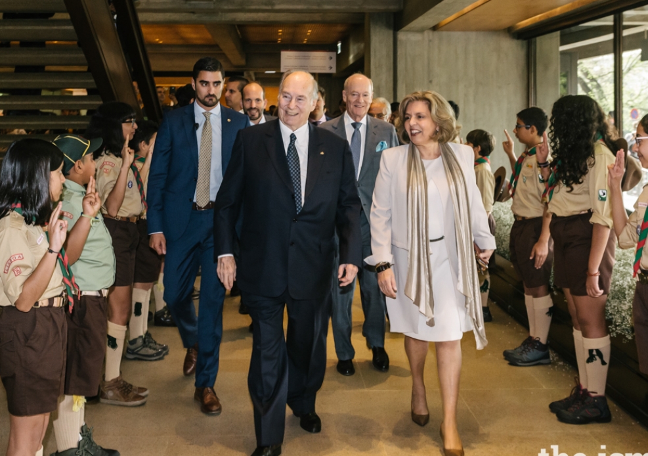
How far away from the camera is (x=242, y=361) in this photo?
15.0 ft

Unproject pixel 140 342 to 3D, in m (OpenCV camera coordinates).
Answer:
(-1.37, 0.86, 4.68)

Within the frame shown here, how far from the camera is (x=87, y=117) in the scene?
15.9 ft

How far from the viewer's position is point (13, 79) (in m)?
4.53

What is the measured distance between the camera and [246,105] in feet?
18.1

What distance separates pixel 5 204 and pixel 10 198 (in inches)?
1.1

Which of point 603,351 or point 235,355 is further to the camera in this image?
point 235,355

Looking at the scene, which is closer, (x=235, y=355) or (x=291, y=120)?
(x=291, y=120)

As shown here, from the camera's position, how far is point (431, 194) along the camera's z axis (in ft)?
10.3

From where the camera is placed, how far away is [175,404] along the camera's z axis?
3.81m

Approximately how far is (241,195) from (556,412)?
2217mm

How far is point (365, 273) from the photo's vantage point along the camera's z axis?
4383 millimetres

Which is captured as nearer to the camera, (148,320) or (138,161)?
(138,161)

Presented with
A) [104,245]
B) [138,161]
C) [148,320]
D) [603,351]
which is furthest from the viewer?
[148,320]

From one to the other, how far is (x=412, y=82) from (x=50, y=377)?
9547 mm

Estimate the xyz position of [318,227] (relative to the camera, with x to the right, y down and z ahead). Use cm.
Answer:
(-3, 0, 305)

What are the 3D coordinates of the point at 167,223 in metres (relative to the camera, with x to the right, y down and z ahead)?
(-0.93, -0.03, 3.70)

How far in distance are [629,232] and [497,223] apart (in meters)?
4.60

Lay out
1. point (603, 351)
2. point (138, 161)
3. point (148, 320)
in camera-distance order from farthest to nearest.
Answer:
1. point (148, 320)
2. point (138, 161)
3. point (603, 351)

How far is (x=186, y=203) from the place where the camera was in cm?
369

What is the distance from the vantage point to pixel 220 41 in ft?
46.5

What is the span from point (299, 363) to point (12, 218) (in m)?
1.64

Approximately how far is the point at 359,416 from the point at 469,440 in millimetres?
628
